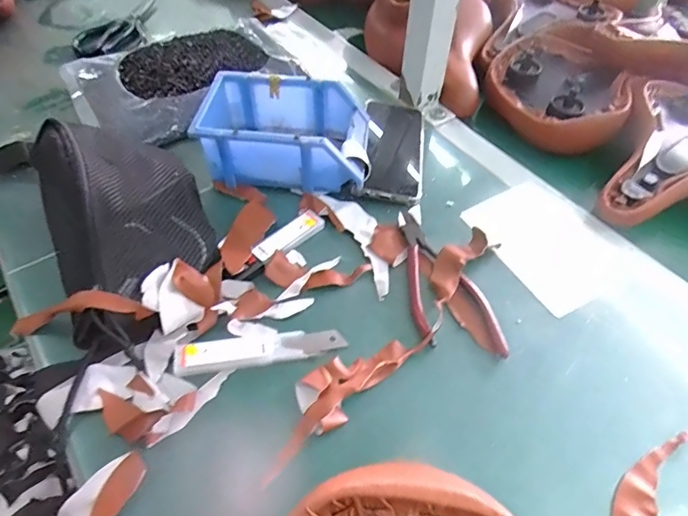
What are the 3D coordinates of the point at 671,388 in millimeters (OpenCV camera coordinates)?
(274, 109, 399)

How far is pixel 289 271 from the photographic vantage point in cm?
46.1

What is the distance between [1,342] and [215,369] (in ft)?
4.305

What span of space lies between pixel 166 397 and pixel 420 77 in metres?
0.471

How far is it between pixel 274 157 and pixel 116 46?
18.28 inches

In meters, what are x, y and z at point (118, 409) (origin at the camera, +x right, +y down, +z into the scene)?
(-0.178, 0.119, 0.377)

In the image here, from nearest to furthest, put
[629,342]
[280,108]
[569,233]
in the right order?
[629,342] < [569,233] < [280,108]

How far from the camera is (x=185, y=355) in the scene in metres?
0.395

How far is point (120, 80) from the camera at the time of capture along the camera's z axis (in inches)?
25.85

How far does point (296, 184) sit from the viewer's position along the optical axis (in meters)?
0.540

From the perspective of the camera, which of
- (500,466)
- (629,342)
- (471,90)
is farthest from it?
(471,90)

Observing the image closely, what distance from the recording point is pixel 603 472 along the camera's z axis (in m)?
0.357

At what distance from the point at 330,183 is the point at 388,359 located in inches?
8.42

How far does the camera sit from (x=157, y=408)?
0.361 metres

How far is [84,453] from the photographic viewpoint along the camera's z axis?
35.5cm

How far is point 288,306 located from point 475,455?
7.88 inches

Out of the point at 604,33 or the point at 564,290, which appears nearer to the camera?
the point at 564,290

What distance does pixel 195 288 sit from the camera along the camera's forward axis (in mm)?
418

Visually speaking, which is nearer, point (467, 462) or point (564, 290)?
point (467, 462)

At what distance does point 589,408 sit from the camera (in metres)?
0.389

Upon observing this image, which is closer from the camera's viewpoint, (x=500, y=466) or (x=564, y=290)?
(x=500, y=466)

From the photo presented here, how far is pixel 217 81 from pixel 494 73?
0.366 metres

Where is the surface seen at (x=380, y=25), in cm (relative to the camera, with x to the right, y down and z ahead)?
(5.7, -36.1, 74.1)
